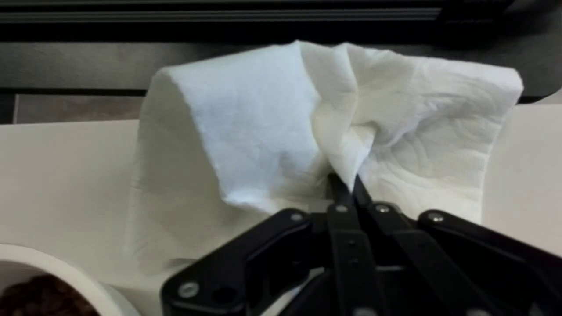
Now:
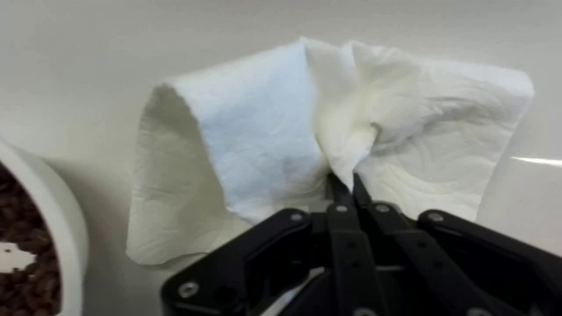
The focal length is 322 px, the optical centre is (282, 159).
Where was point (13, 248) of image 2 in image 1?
out of view
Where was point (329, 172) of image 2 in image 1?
moved
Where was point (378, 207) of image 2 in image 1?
on the gripper
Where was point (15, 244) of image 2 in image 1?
out of view
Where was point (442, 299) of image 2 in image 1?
on the gripper
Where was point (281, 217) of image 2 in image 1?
on the gripper
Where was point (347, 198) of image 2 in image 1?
on the gripper
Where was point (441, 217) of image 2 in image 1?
on the gripper
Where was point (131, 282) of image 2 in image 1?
out of view
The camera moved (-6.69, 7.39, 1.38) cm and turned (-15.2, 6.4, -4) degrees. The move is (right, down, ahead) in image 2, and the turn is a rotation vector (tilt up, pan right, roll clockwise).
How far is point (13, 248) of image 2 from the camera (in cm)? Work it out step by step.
In image 1: out of view, so can't triangulate
Depth ~ 18.3 cm
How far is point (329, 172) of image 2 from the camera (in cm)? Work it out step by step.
In image 1: it moved, so can't triangulate
Depth ~ 16.1 cm
